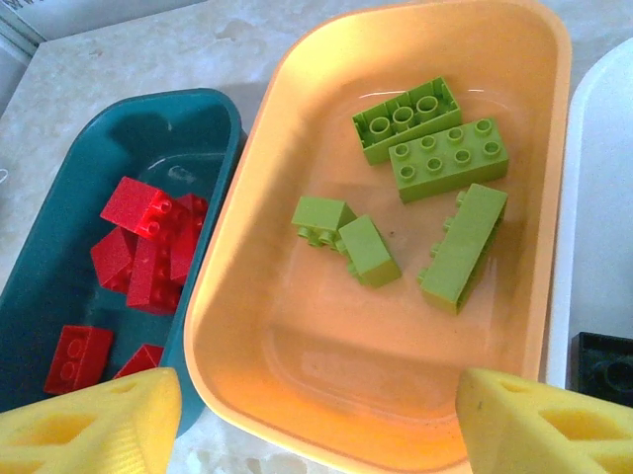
Which one, up or down in the camera frame, makes the tool point straight at the lime-green studded lego at pixel (427,109)? Tell me briefly. Up, in the camera frame.
How far is it, along the gripper's heading, from the fingertips to the orange tray at pixel (332,367)? Tell me briefly. 4.1in ahead.
from the fingertips, is the white tray at pixel (591,291) under 3.3in away no
lateral/vertical alignment correction for the green lego at pixel (436,163)
Answer in a sentence. Adjust 2.8in to the right and 0.6in up.
Tell me whether the jaws would still fall short of the green lego at pixel (436,163) once pushed 10in along their axis. no
how far do I still have to push forward to be even with the lime-green studded lego at pixel (427,109)
Tell me briefly. Roughly 7.7in ahead of the tips.
Give me the side offset to the orange tray at pixel (332,367), measured from the fingertips. Tell me briefly. Maybe 0.4in to the right.
